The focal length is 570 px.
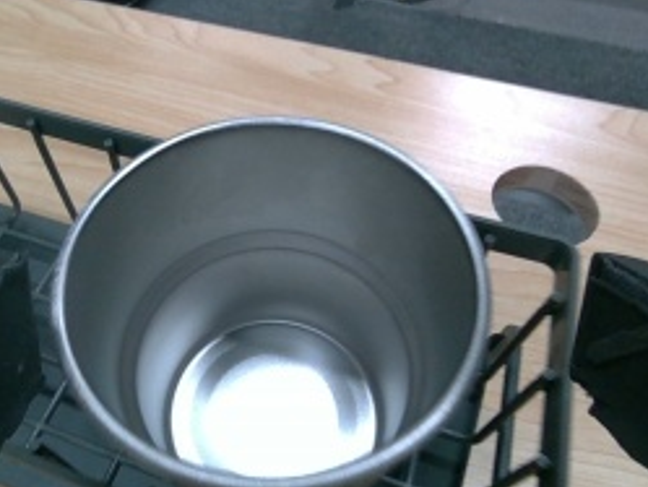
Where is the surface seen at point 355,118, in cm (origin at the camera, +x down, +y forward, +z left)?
(-6.9, 31.4, -1.6)

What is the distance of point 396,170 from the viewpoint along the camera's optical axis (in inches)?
4.80

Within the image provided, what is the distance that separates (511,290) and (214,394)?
152 mm

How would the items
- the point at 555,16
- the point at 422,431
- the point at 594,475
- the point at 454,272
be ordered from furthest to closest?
the point at 555,16, the point at 594,475, the point at 454,272, the point at 422,431

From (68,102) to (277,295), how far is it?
219 millimetres

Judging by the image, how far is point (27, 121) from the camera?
0.163m

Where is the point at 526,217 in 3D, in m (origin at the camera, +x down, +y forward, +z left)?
(-0.014, 0.308, -0.104)

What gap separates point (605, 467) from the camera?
219 mm

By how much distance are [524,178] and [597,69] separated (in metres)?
1.279

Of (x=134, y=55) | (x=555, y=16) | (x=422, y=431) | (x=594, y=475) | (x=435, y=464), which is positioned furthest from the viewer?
(x=555, y=16)

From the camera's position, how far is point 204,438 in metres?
0.151

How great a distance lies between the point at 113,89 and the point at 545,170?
0.240 metres

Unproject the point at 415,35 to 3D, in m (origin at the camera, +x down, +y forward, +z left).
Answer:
(-0.518, 1.434, -0.222)

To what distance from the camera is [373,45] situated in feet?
4.608

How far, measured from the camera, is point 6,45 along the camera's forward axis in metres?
0.332

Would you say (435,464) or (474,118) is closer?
(435,464)

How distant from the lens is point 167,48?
340mm

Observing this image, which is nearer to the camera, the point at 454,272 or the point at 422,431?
the point at 422,431

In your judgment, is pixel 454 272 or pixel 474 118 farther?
pixel 474 118

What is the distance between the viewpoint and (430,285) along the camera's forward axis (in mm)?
126

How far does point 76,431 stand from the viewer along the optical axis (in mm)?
189

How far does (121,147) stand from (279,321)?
70 mm

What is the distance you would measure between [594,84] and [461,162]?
124.5 centimetres
